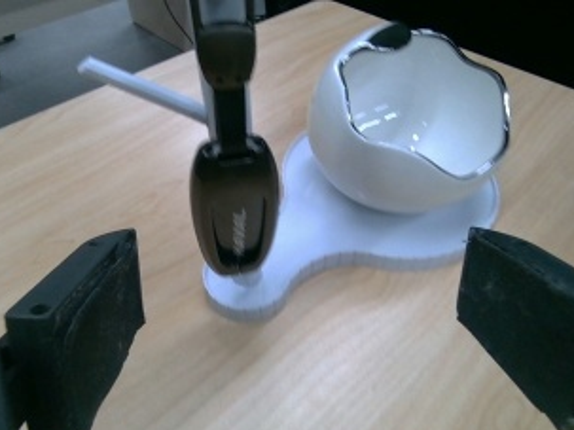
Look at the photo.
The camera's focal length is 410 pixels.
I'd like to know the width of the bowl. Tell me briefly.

About 12.0 centimetres, judging by the image.

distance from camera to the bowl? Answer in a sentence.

It's about 32.6 centimetres away.

